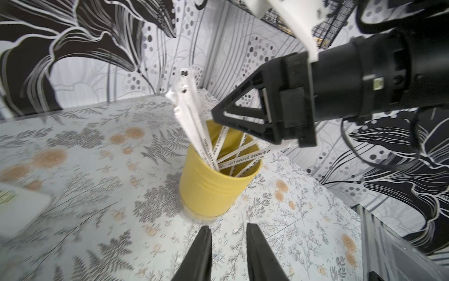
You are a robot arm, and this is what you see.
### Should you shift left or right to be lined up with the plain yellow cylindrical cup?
Left.

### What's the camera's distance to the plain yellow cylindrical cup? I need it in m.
~0.222 m.

